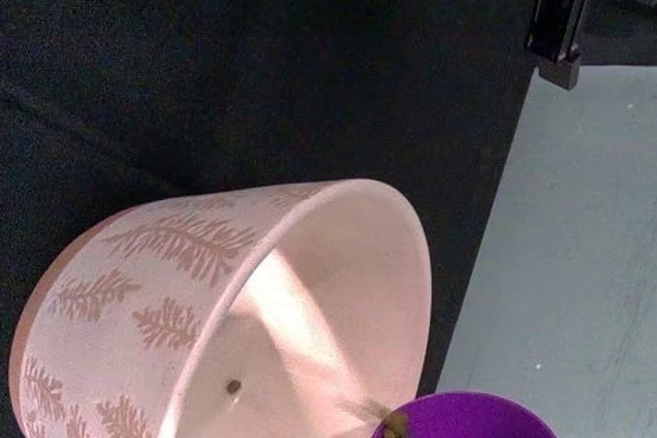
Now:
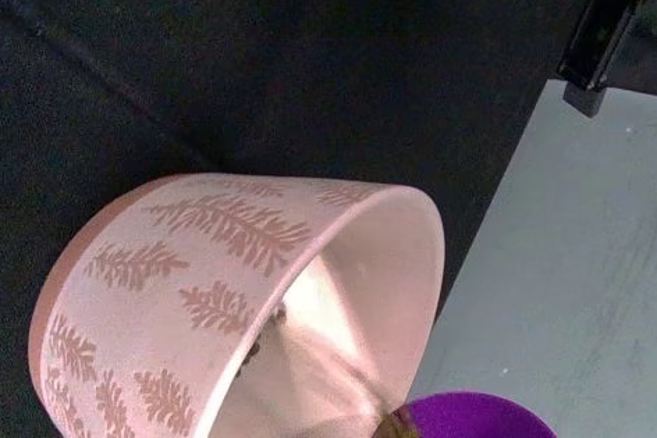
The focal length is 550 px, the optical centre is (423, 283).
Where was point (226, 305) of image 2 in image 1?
[175, 320]
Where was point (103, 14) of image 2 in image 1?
[33, 50]
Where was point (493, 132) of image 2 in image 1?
[484, 125]
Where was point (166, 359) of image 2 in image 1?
[123, 384]
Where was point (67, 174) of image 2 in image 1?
[22, 215]
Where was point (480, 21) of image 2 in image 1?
[449, 14]
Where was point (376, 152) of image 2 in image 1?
[358, 159]
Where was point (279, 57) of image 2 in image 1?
[233, 74]
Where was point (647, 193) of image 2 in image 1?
out of view
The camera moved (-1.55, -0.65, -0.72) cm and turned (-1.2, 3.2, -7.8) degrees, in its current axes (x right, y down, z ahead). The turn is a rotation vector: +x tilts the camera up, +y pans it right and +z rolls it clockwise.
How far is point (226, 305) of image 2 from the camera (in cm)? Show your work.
Same point in image 1: (175, 320)
Lens distortion: small
Without the rotation = (175, 320) rotated by (1.2, -3.2, 7.8) degrees = (135, 272)
Parallax in x = 135 - 226 = -91 px
Pixels from centre = 135 - 423 = -288 px
Depth = (focal length * move right - pixels from centre * move ahead) / parallax = (550 * (-1.55) - (-288) * (-0.72)) / (-91) = (-852.5 - 207.36) / (-91) = -1059.86 / (-91) = 11.6 cm
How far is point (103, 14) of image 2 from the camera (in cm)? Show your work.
Same point in image 1: (33, 50)
Lens distortion: small
Without the rotation = (33, 50) rotated by (1.2, -3.2, 7.8) degrees = (19, -29)
Parallax in x = 19 - 103 = -84 px
Pixels from centre = 19 - 423 = -404 px
Depth = (focal length * move right - pixels from centre * move ahead) / parallax = (550 * (-1.55) - (-404) * (-0.72)) / (-84) = (-852.5 - 290.88) / (-84) = -1143.38 / (-84) = 13.6 cm
